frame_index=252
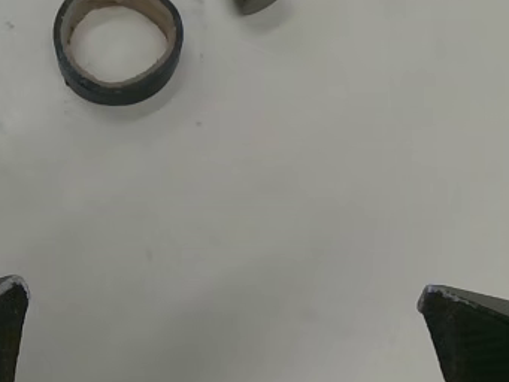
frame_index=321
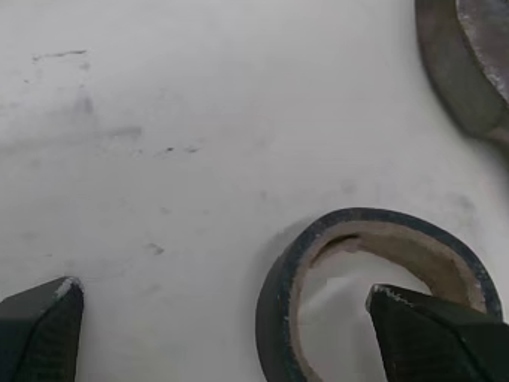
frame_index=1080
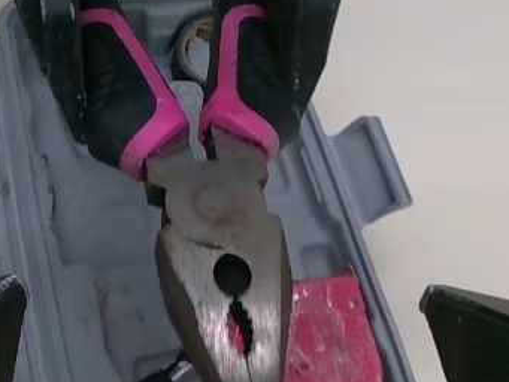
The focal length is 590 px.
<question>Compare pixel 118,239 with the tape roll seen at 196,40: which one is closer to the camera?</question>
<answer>pixel 118,239</answer>
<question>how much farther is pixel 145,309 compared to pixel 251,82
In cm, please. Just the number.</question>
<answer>6.8</answer>
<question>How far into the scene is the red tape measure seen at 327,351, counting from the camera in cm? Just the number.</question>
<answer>20.0</answer>
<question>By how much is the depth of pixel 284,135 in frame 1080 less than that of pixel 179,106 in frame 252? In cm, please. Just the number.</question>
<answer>7.8</answer>
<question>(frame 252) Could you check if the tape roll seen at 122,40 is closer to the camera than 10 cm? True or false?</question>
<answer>false</answer>
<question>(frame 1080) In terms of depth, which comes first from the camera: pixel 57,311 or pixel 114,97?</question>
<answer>pixel 114,97</answer>
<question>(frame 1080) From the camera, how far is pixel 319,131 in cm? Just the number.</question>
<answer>24.2</answer>
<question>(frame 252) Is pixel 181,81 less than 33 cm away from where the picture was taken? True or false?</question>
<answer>true</answer>
